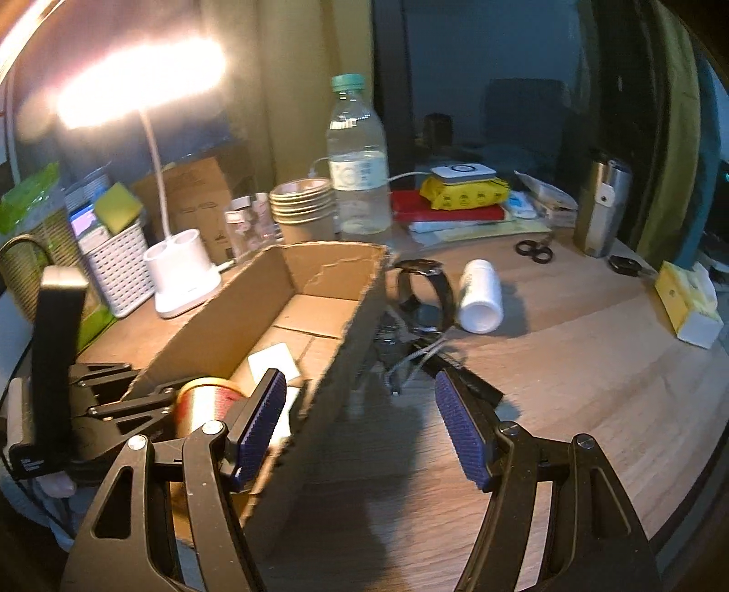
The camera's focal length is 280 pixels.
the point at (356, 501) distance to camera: 15 centimeters
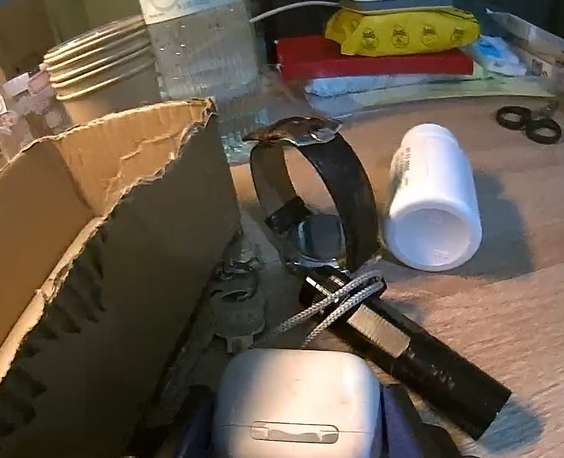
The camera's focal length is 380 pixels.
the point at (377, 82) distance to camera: 32 centimeters
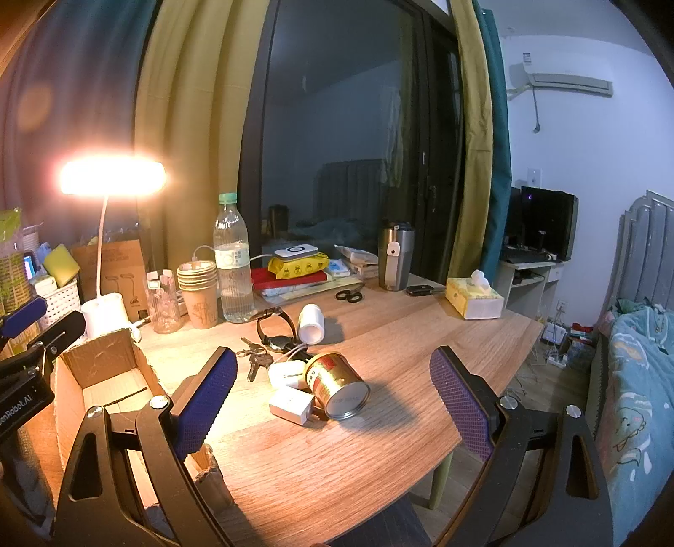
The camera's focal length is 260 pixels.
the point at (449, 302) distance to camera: 55 centimeters
